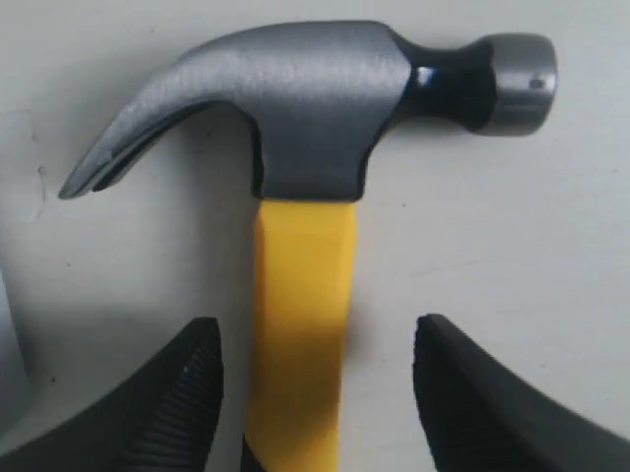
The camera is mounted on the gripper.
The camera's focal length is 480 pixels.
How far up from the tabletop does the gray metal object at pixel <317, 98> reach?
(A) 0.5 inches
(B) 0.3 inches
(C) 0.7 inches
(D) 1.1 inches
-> D
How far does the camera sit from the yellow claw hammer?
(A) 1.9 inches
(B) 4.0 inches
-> B
